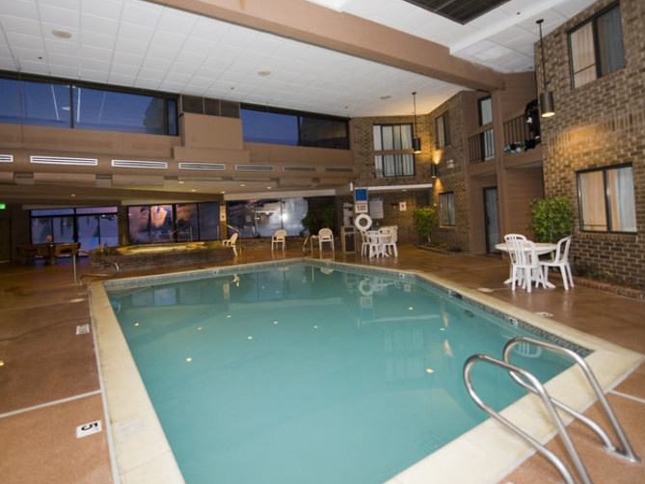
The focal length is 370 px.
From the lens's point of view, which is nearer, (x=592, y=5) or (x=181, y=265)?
(x=592, y=5)

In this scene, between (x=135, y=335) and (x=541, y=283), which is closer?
(x=135, y=335)

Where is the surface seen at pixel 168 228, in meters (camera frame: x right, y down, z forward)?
(-7.01, -0.59, 16.30)

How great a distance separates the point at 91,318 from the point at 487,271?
23.4 feet

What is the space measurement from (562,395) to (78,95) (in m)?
9.61

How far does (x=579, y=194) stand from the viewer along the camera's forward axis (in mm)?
6612

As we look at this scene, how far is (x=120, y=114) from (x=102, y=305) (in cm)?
475

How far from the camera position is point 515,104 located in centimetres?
866

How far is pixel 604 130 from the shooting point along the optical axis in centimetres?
596

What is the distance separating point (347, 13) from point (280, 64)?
7.93 ft

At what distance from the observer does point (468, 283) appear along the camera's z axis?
647 centimetres

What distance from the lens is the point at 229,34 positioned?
20.2 feet

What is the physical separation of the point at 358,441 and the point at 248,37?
6.36m

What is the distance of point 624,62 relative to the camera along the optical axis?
5.70 metres

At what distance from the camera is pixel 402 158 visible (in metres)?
12.8

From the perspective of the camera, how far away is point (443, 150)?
11719 millimetres

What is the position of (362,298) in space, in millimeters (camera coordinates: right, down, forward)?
(683, 995, 6589)

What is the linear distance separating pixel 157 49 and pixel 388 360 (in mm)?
6547

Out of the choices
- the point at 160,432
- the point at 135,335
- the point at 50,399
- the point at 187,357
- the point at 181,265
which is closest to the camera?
the point at 160,432

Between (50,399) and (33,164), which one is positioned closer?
(50,399)

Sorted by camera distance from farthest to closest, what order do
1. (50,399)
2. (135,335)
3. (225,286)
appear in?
(225,286) > (135,335) > (50,399)

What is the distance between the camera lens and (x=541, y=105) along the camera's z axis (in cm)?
648

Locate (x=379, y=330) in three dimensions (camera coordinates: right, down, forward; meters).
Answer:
(0.73, 1.15, 4.89)
